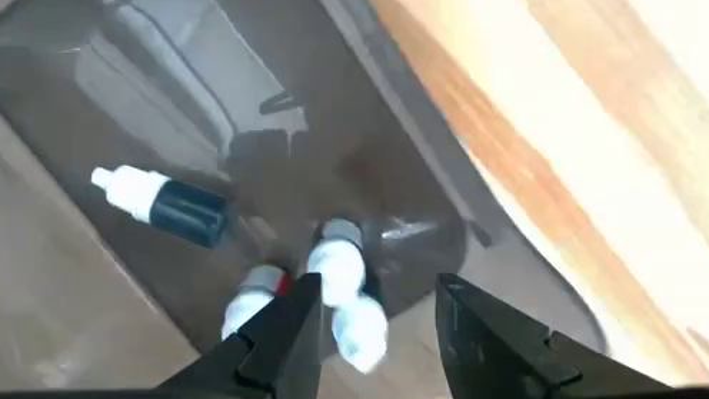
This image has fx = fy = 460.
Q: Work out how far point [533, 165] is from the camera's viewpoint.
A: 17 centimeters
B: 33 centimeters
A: A
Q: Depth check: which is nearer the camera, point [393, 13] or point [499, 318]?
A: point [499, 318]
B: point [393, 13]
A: A
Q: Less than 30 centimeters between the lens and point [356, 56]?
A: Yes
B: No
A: A
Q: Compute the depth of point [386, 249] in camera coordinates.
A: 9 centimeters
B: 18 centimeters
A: B
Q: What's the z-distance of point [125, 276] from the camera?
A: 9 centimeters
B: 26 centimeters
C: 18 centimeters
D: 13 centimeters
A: C
